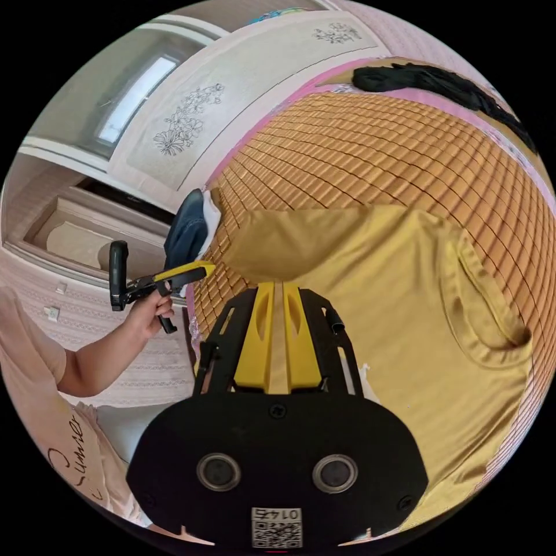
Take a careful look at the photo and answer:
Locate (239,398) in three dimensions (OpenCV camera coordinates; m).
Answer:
(-0.013, 0.039, 0.047)

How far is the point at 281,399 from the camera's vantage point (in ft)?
0.154

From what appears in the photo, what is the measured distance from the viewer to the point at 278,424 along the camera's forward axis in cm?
4.0

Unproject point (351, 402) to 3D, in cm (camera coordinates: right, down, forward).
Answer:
(2.6, 4.1, 4.4)

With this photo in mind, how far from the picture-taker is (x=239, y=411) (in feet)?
0.141

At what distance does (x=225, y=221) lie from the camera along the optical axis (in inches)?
15.30

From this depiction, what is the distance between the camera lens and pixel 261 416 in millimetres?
42

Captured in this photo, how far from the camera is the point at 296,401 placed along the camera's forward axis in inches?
1.82

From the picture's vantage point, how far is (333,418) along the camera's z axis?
4.0 centimetres

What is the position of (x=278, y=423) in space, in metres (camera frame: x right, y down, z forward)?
(0.001, 0.044, 0.040)

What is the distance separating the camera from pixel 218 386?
5.5cm

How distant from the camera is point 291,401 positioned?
0.046 meters
